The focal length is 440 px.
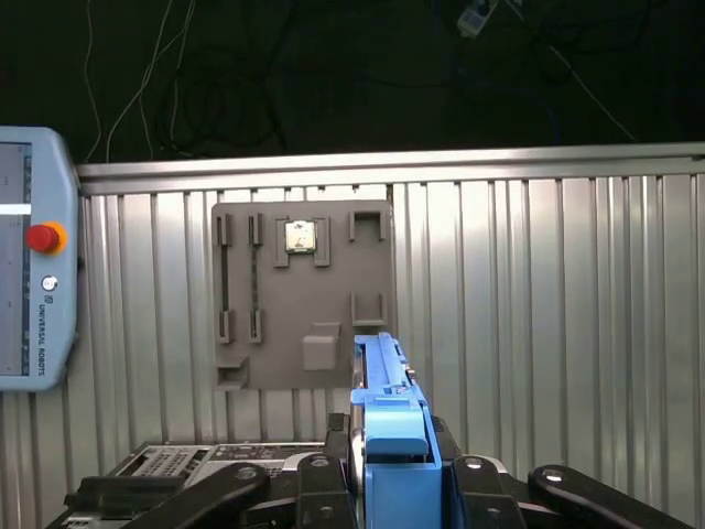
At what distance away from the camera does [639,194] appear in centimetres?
51.0

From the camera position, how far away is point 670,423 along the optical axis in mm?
515

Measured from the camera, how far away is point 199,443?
0.518 metres

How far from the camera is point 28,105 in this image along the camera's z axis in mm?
1346

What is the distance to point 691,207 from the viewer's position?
511 mm

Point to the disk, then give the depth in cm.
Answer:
[386, 425], 11.7 cm

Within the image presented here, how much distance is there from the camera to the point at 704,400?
514 millimetres

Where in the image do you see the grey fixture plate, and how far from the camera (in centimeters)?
(302, 291), 50.6 centimeters

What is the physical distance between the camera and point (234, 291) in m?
0.505

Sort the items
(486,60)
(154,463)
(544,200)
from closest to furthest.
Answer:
(154,463)
(544,200)
(486,60)

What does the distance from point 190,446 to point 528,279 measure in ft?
1.450

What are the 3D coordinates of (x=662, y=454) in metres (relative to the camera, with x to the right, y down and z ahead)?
(0.371, 0.221, 0.515)

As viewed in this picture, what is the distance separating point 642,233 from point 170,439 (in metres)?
0.615

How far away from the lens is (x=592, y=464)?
51.6cm

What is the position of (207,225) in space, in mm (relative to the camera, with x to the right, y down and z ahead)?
(-170, -53, 512)

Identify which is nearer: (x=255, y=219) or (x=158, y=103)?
(x=255, y=219)

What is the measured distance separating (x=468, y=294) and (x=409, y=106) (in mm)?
974

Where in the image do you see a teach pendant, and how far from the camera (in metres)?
(28, 265), 0.481 metres

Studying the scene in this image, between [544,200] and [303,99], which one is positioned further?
[303,99]

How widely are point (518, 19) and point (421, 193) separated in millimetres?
1137
